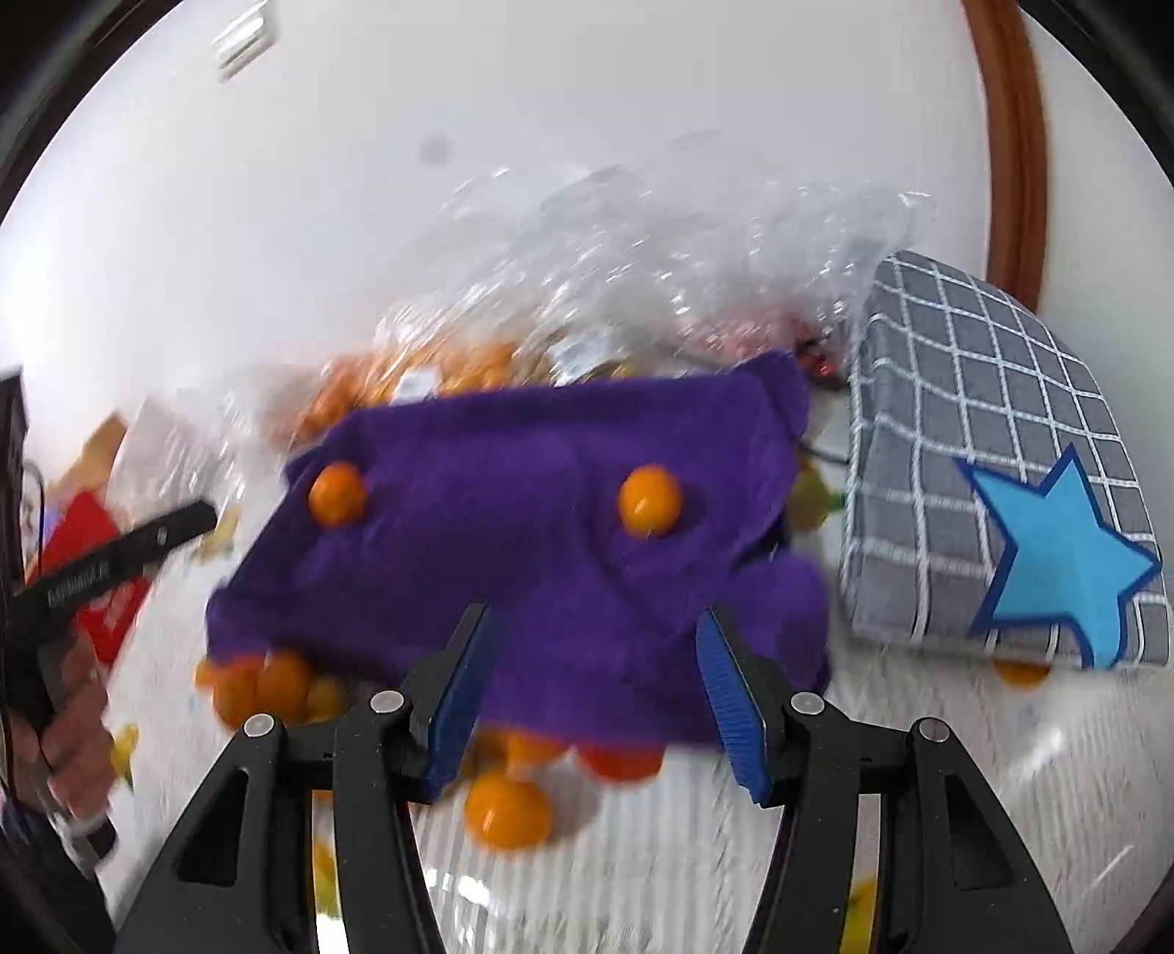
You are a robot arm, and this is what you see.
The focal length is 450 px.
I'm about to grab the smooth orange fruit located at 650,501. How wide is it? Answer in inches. 1.3 in.
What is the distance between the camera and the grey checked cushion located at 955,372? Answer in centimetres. 22.2 cm.
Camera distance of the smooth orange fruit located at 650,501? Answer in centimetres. 22.2 cm.
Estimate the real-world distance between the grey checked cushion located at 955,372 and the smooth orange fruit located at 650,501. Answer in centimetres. 23.0 cm.
